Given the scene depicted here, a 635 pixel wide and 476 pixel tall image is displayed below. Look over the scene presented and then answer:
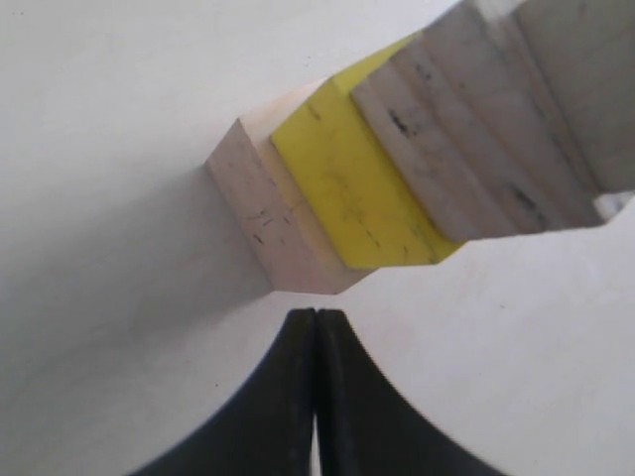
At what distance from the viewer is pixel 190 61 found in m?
0.26

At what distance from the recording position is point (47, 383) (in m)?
0.21

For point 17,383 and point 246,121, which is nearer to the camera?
point 246,121

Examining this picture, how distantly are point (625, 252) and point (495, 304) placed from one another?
12.8 cm

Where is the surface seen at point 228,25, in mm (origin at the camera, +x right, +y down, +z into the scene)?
(-47, -103, 267)

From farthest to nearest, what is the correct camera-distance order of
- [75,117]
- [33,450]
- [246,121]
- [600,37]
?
[75,117], [33,450], [246,121], [600,37]

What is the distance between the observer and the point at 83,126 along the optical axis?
0.764 ft

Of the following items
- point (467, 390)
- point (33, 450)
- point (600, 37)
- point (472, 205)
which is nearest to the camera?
point (600, 37)

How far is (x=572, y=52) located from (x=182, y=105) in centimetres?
20.4

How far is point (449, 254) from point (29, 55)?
0.694 feet

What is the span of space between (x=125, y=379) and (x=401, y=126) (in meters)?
0.18

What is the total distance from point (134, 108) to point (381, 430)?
0.22 meters

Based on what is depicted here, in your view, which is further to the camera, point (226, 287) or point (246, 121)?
point (226, 287)

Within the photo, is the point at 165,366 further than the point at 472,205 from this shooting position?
Yes

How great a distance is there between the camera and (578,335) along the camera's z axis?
337 mm

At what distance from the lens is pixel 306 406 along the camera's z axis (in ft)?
0.26

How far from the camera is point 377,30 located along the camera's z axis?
0.30 metres

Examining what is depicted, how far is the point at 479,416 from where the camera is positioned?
0.30m

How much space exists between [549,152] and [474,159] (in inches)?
0.71

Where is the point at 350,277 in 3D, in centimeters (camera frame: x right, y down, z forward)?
(1.3, 2.4, 18.8)

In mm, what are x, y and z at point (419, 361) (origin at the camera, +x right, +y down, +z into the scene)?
(60, 85, 287)

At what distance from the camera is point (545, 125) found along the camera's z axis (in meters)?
0.09

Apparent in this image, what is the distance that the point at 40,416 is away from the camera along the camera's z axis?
21.2 centimetres
